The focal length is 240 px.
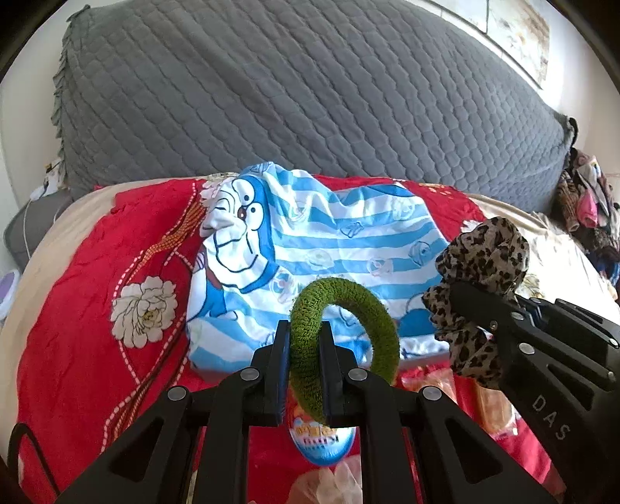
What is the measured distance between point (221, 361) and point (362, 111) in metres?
0.567

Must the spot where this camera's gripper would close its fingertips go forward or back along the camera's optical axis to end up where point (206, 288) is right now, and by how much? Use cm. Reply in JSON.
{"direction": "forward", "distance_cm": 7.8}

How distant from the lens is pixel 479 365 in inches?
3.56

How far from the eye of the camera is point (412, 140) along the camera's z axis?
0.526 meters

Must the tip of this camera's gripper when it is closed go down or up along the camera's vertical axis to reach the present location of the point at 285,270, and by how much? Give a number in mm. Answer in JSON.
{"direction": "up", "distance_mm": 30}

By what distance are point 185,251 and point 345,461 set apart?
0.293 metres

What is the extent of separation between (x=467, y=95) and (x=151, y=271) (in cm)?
85.2

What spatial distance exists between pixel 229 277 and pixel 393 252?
0.732 feet

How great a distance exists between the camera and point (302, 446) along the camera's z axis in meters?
0.144

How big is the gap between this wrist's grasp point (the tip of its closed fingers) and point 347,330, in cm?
12.1

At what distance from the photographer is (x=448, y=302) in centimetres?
12.1

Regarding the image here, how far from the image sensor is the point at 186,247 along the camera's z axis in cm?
29.1

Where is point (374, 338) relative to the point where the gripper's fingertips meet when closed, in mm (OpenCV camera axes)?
(40, 8, 2)

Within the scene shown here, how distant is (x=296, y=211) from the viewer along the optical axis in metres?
0.311

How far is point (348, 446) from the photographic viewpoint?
14.5 cm

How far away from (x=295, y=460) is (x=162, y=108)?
0.637 meters

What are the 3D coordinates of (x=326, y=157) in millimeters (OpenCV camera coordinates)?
(48, -255, 526)

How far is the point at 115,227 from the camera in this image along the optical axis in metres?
0.291

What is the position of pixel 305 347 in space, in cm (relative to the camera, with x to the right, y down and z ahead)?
(-0.1, 3.8, 10.8)

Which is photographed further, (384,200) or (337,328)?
(384,200)

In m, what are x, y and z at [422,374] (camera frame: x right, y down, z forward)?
(0.117, 0.110, 0.204)

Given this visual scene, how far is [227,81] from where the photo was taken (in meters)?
0.377

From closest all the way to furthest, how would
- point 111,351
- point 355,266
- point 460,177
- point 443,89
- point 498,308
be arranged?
point 498,308
point 111,351
point 355,266
point 443,89
point 460,177

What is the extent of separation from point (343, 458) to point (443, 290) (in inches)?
5.62

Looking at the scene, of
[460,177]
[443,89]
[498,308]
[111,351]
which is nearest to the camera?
[498,308]

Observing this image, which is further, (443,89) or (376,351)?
(443,89)
